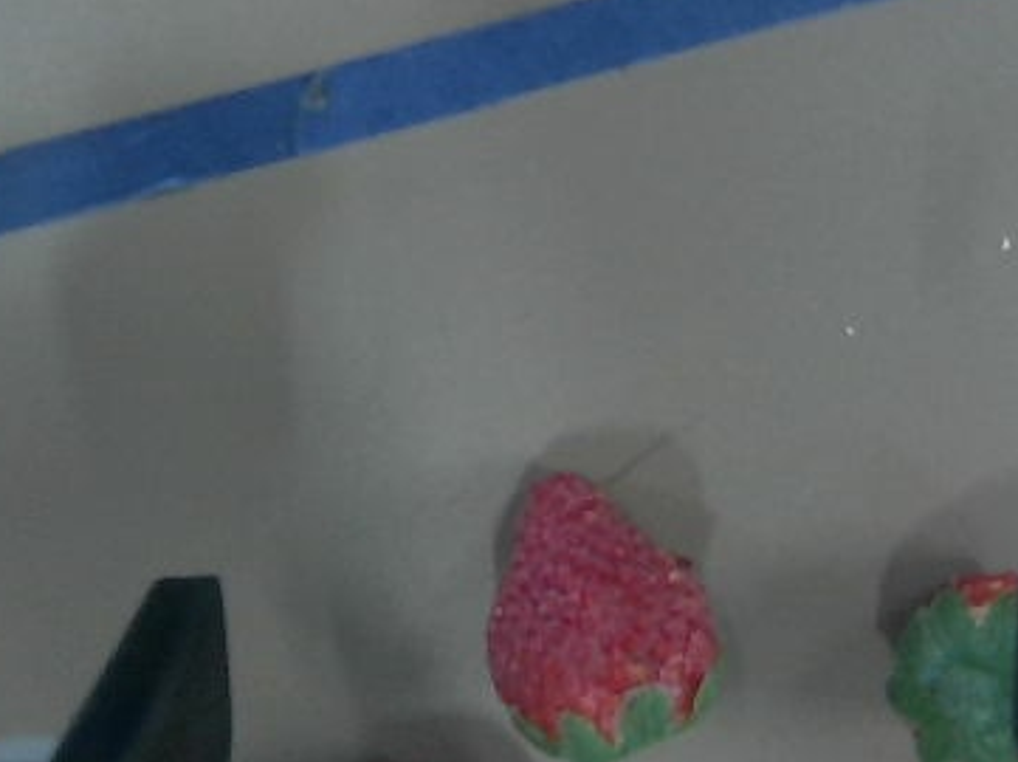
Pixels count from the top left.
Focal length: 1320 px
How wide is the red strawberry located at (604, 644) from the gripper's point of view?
Around 2.9 cm across.
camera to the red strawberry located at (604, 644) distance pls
Around 16.7 cm.
